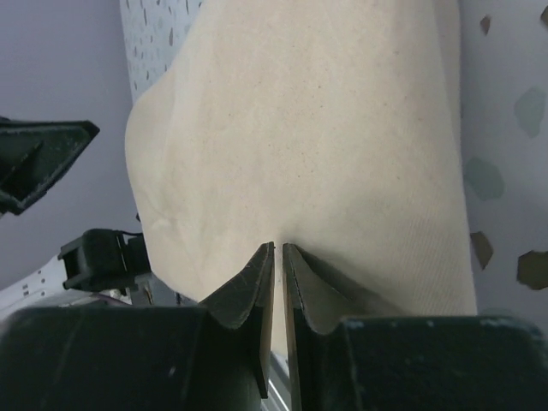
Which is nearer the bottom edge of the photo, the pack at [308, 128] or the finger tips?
the finger tips
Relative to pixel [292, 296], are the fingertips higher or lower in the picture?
higher
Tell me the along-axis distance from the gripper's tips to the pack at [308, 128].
26 millimeters
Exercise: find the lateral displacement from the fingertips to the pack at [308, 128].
right: 12 millimeters
